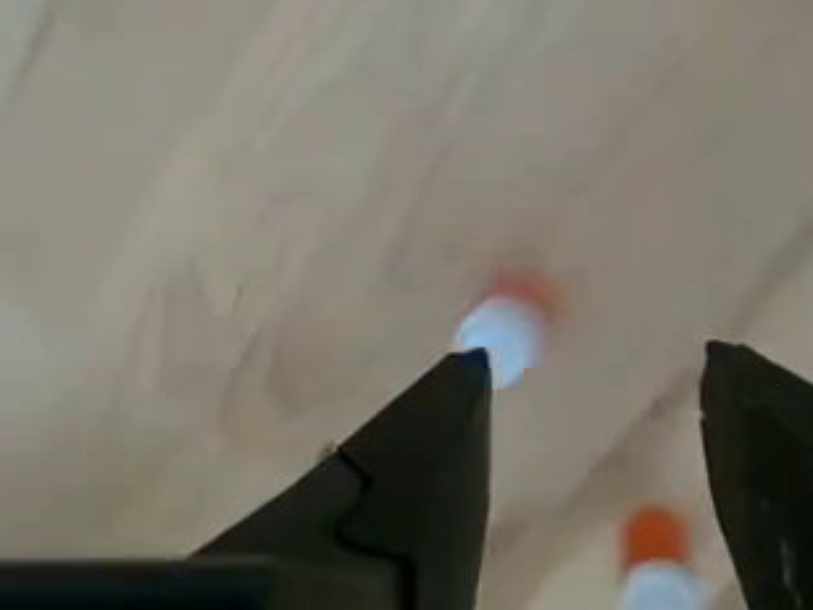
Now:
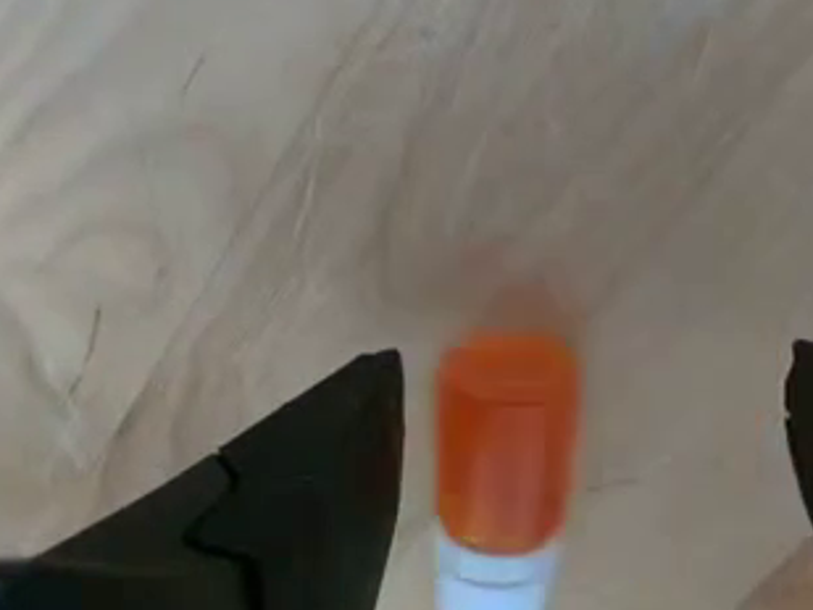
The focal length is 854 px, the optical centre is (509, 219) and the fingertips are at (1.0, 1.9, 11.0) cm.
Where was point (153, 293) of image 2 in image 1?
[274, 272]
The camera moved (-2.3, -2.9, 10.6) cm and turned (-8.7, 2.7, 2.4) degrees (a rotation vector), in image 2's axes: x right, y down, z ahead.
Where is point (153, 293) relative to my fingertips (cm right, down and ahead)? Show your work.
Same point in image 1: (274, 272)
Lens distortion: small
Corrected for the turn = (274, 272) rotated by (8.7, -2.7, -2.4) degrees = (229, 153)
Parallax in y = 153 - 293 = -140 px
Pixels from centre = 153 - 219 = -66 px
Depth = (focal length · move down - pixels from centre · move ahead) / parallax = (854 · (-2.9) - (-66) · 10.6) / (-140) = (-2476.6 - (-699.6)) / (-140) = -1777 / (-140) = 12.7 cm
Right of the camera = (x - centre x) · depth / focal length = (153 - 509) · 12.7 / 854 = -5.3 cm
Down from the camera = (y - centre y) · depth / focal length = (293 - 219) · 12.7 / 854 = 1.1 cm
From the fingertips = (right, down, depth) - fingertips = (-5.3, 1.1, 12.7) - (1.0, 1.9, 11.0) = (-6.3, -0.8, 1.7) cm
Between the fingers? no
